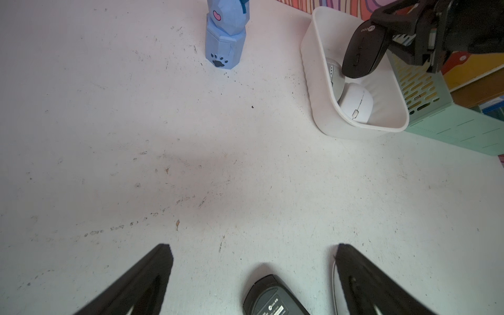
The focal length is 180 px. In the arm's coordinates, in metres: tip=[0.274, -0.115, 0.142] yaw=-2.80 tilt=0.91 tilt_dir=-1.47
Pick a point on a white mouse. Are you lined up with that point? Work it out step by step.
White mouse: at (356, 101)
Going straight down, the gripper lands at: (219, 244)
Error right in the image ≈ 0.225 m
Error up in the image ≈ 0.222 m
Image right, in the arm's axes = (cos(yaw), sin(yaw)) = (cos(-2.80), sin(-2.80)) = (-0.942, -0.335)
Image up, in the arm's axes = (-sin(yaw), cos(yaw)) = (0.335, -0.942)
Move = error right · image right + error up · image up = 0.225 · (-0.942, -0.335) + 0.222 · (0.335, -0.942) = (-0.138, -0.284) m
Target = tip + move = (0.274, -0.115) + (-0.138, -0.284) = (0.136, -0.399) m
Length of the move = √((-0.138)² + (-0.284)²) = 0.316 m
Lined up (within 0.02 m)? 0.316 ≥ 0.02, so no
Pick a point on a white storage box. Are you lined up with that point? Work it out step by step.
White storage box: at (333, 25)
Going straight down, the gripper lands at: (219, 244)
Error right in the image ≈ 0.195 m
Error up in the image ≈ 0.382 m
Image right, in the arm's axes = (cos(yaw), sin(yaw)) = (cos(-2.80), sin(-2.80)) = (-0.942, -0.335)
Image up, in the arm's axes = (-sin(yaw), cos(yaw)) = (0.335, -0.942)
Move = error right · image right + error up · image up = 0.195 · (-0.942, -0.335) + 0.382 · (0.335, -0.942) = (-0.056, -0.425) m
Target = tip + move = (0.274, -0.115) + (-0.056, -0.425) = (0.218, -0.540) m
Length of the move = √((-0.056)² + (-0.425)²) = 0.429 m
Lined up (within 0.02 m)? 0.429 ≥ 0.02, so no
